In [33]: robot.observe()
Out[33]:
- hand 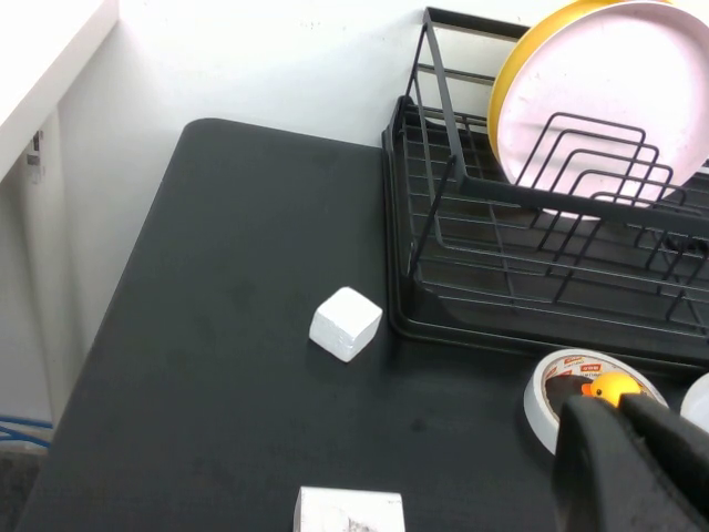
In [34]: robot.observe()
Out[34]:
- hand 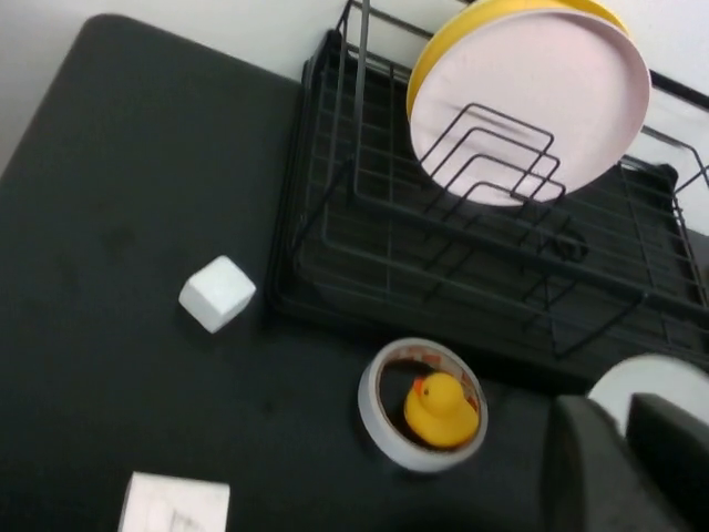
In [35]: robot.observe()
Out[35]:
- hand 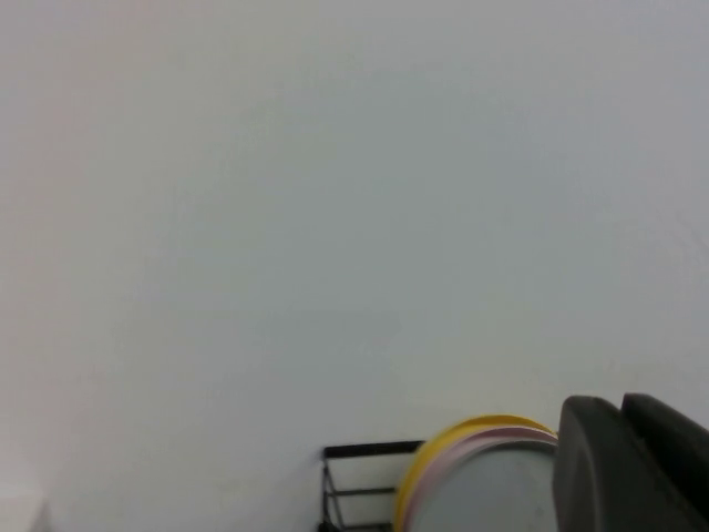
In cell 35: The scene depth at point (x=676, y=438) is 93 mm.
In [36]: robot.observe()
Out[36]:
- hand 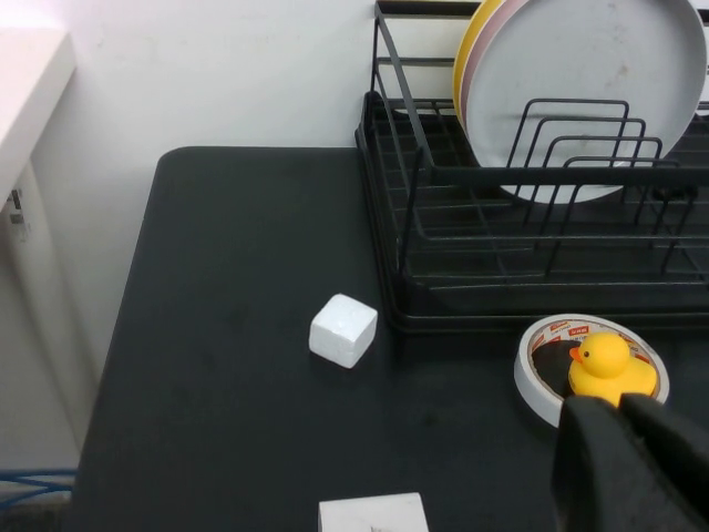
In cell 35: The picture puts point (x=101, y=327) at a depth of 667 mm.
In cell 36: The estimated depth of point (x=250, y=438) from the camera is 415 mm.
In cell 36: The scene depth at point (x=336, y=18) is 682 mm.
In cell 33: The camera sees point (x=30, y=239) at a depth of 779 mm.
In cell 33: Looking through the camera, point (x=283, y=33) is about 695 mm away.
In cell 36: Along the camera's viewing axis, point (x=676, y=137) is 600 mm out.
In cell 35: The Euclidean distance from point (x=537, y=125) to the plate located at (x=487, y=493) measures 367 mm.
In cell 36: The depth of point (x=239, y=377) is 453 mm.
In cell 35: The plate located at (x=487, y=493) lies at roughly 667 mm from the camera.
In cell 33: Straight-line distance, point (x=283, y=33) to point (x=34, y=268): 409 mm.
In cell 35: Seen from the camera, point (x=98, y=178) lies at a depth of 626 mm.
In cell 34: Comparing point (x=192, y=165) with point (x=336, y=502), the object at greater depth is point (x=192, y=165).
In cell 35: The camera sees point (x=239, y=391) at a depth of 704 mm.
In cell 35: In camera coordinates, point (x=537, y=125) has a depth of 661 mm.
